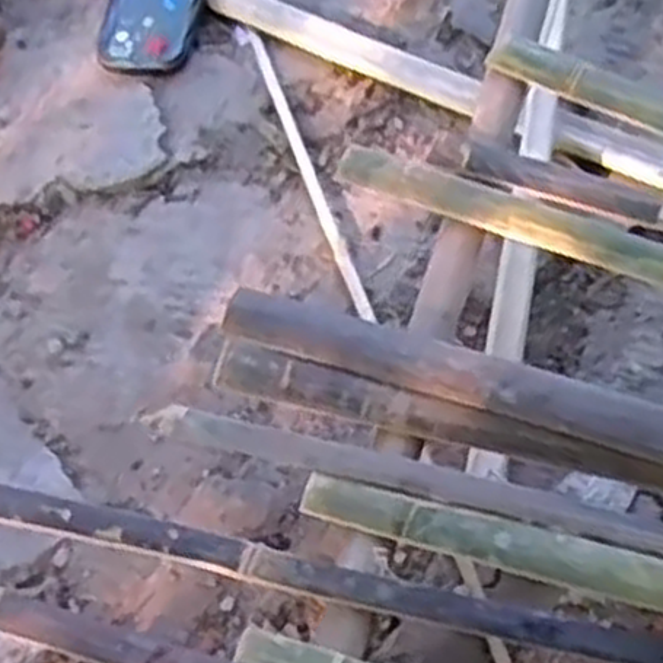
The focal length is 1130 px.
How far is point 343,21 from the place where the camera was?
3.515ft

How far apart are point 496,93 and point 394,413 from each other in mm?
282

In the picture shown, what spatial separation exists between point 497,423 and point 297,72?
46.3 centimetres

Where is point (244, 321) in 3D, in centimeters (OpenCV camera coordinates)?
(-5.6, -0.6, 74.9)

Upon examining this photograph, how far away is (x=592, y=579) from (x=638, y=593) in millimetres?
28

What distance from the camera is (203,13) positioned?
3.574 feet

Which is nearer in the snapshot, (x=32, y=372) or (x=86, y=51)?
(x=32, y=372)

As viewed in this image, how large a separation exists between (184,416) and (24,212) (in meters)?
0.328

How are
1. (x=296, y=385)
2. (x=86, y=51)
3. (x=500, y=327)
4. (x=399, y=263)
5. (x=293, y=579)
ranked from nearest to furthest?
(x=293, y=579)
(x=296, y=385)
(x=500, y=327)
(x=399, y=263)
(x=86, y=51)

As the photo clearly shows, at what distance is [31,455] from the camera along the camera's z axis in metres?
0.835

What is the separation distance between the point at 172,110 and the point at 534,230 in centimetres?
38.7

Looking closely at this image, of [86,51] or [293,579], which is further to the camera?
[86,51]

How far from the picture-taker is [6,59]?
109.6cm

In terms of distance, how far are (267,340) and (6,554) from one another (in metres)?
0.235

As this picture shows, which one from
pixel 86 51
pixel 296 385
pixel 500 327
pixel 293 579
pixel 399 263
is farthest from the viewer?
pixel 86 51

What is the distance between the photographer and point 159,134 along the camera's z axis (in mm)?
1009

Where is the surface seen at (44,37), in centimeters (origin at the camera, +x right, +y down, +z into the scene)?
(-26.0, -26.7, 110.9)

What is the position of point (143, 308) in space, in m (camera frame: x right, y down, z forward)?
(-0.145, -0.017, 0.912)

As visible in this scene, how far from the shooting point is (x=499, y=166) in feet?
2.659

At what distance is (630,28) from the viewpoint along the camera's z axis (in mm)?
1016

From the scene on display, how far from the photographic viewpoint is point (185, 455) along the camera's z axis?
0.827 metres

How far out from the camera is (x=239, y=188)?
970 mm
